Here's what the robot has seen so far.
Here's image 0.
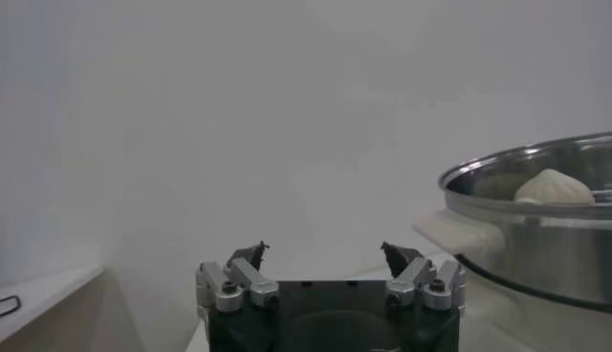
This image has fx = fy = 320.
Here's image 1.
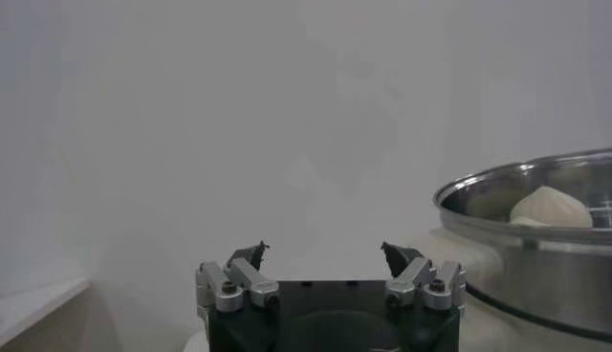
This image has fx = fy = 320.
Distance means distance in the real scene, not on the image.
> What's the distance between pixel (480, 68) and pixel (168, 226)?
About 27.8 inches
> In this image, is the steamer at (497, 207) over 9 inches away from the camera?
Yep
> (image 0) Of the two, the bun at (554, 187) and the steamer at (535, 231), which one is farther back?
The bun
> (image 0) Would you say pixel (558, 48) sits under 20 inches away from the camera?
Nope
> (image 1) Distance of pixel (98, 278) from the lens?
About 24.8 inches
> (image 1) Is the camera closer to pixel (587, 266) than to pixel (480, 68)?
Yep
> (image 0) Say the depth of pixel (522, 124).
About 26.1 inches
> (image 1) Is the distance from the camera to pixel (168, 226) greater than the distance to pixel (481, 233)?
Yep
